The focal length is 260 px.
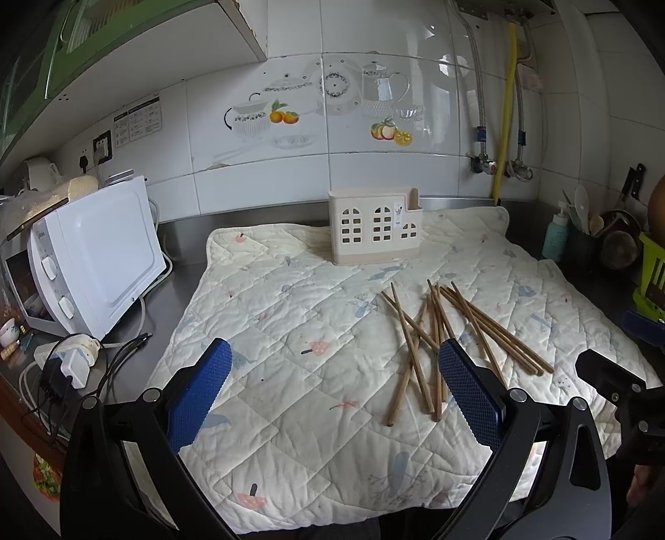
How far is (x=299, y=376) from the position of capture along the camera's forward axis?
27.7 cm

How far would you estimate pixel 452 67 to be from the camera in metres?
0.440

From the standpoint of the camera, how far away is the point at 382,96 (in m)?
0.481

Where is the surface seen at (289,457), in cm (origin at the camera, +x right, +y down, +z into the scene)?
(-4.2, 17.3, 18.5)

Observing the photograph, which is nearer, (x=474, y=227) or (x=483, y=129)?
(x=483, y=129)

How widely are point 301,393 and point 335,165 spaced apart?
47.6 centimetres

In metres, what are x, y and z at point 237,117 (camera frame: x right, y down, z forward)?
(-0.221, -0.342, 0.476)

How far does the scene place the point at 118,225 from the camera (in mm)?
364

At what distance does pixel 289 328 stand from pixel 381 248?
10.28 inches

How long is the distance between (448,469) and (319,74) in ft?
2.260

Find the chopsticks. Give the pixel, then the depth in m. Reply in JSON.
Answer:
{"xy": [441, 332], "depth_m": 0.319}

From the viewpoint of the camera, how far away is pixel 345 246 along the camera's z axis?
51.0 cm

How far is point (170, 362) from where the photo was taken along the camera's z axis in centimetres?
28.3

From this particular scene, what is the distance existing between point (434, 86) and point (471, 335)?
0.557 meters

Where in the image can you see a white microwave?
[96, 257]

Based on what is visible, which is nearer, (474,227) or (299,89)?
(299,89)

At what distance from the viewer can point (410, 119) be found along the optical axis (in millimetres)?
509

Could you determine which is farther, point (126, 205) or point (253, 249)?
point (253, 249)

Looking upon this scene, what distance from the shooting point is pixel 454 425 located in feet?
0.653
